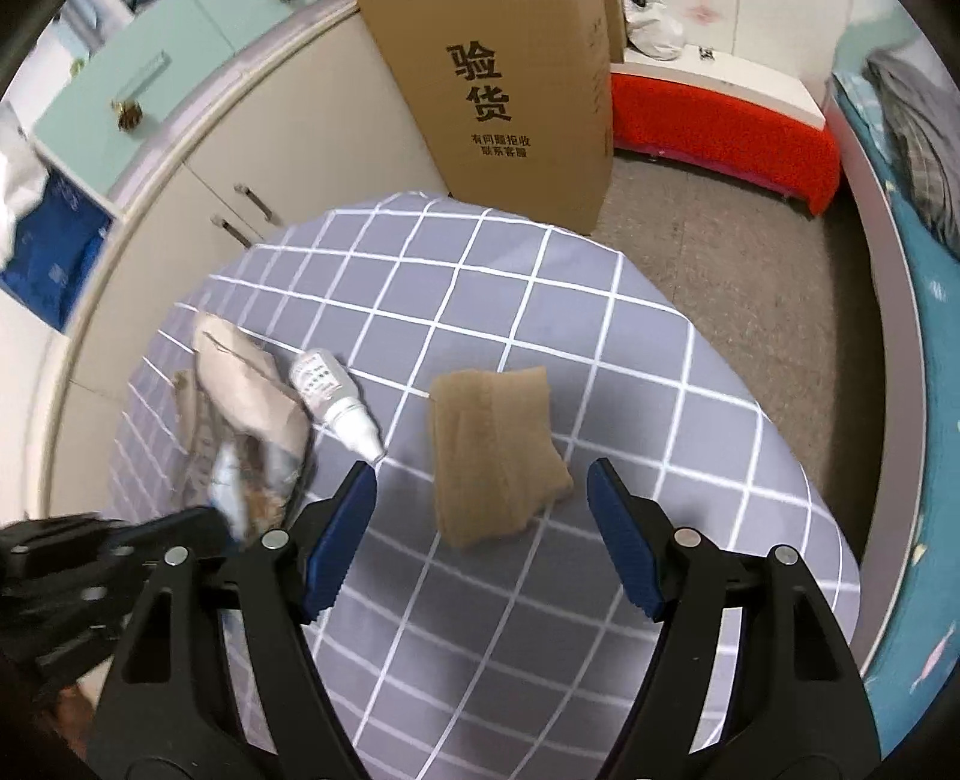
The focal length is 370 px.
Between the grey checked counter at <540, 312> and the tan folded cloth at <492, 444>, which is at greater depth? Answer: The grey checked counter
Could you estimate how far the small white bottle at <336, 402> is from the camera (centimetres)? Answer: 15.2 cm
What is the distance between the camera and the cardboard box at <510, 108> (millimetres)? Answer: 677 mm
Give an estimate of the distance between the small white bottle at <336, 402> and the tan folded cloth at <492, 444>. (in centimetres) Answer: 7.1 cm
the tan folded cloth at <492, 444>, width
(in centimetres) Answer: 4.6 cm
